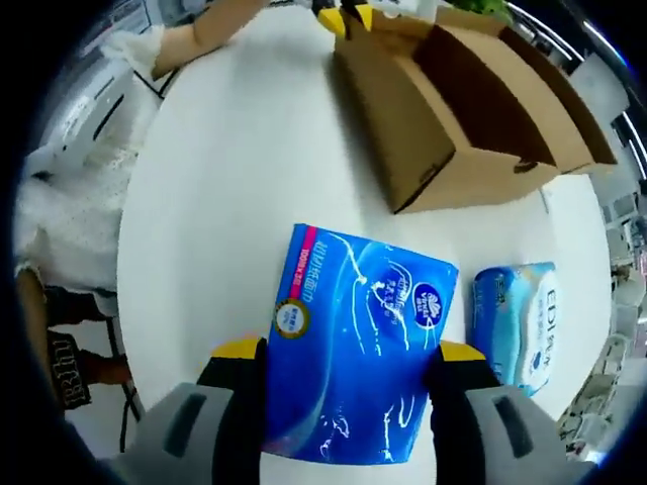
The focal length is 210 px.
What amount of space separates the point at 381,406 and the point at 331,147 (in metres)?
0.197

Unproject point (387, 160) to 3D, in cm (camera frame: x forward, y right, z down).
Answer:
(16.0, 3.8, -7.0)

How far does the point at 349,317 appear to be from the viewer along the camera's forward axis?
8.6 cm

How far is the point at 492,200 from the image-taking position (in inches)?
6.70

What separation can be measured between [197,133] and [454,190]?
0.845 ft

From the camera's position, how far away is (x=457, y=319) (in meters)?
0.159

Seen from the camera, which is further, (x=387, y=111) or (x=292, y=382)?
(x=387, y=111)

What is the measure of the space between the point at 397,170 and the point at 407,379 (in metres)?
0.137

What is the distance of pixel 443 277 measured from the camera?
9.6 cm

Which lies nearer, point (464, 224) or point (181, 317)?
point (181, 317)

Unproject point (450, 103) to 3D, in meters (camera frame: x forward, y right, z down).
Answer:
(0.219, 0.153, -0.200)

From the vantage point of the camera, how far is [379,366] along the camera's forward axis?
0.080 m

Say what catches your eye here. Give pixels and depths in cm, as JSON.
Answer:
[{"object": "blue tissue pack", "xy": [354, 344], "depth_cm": 8.3}, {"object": "white tabletop", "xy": [233, 182], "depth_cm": 16.3}, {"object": "wipes pack", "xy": [516, 323], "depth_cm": 11.1}]

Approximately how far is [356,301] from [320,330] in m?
0.020

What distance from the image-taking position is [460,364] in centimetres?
7.3

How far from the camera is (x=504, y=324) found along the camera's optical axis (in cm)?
11.7

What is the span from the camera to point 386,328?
86 millimetres

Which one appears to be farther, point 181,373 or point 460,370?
point 181,373
